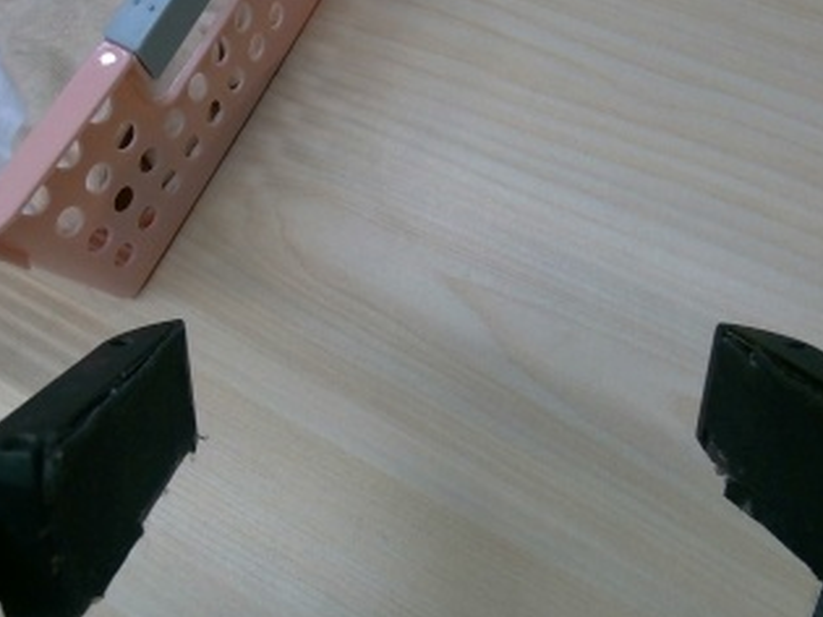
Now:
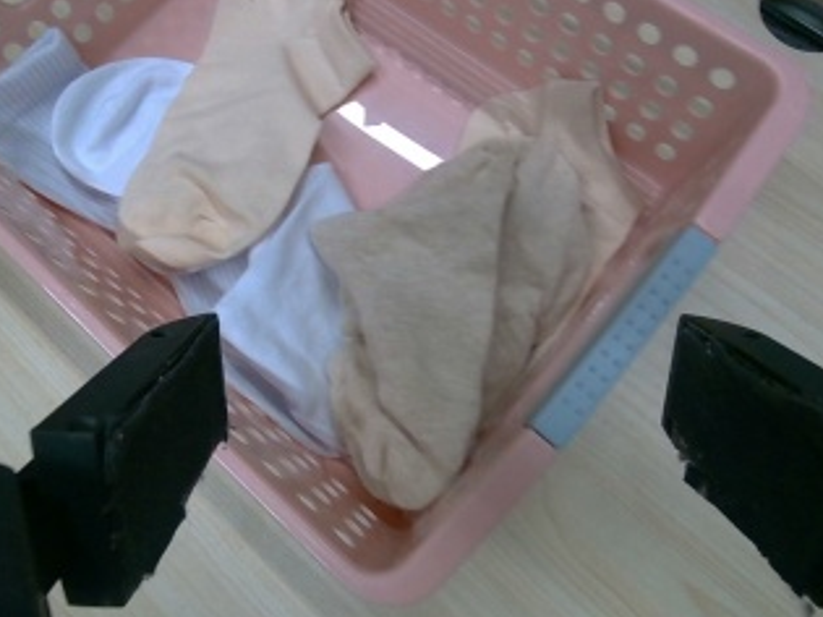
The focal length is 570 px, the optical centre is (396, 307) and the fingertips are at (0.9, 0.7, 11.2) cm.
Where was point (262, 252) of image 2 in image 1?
out of view
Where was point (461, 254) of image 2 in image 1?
out of view
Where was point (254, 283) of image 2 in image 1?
out of view
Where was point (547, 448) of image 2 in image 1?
[124, 55]
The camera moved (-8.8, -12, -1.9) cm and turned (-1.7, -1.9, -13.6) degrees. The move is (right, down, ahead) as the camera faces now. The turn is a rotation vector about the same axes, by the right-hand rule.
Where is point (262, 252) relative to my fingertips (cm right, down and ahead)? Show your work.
In image 1: out of view, so can't triangulate
Depth: about 22.7 cm
Right of the camera = (x - centre x) * depth / focal length = (262 - 396) * 22.7 / 570 = -5.3 cm
Down from the camera = (y - centre y) * depth / focal length = (252 - 307) * 22.7 / 570 = -2.2 cm
From the fingertips = (right, down, depth) - fingertips = (-5.3, -2.2, 22.7) - (0.9, 0.7, 11.2) = (-6.2, -2.9, 11.5) cm
If I closed now, would that point be between the fingertips? no
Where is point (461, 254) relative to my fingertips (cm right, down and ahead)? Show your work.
In image 1: out of view, so can't triangulate
Depth: about 20.8 cm
Right of the camera = (x - centre x) * depth / focal length = (461 - 396) * 20.8 / 570 = 2.4 cm
Down from the camera = (y - centre y) * depth / focal length = (254 - 307) * 20.8 / 570 = -1.9 cm
From the fingertips = (right, down, depth) - fingertips = (2.4, -1.9, 20.8) - (0.9, 0.7, 11.2) = (1.5, -2.6, 9.6) cm
If I closed now, would that point be between the fingertips? no
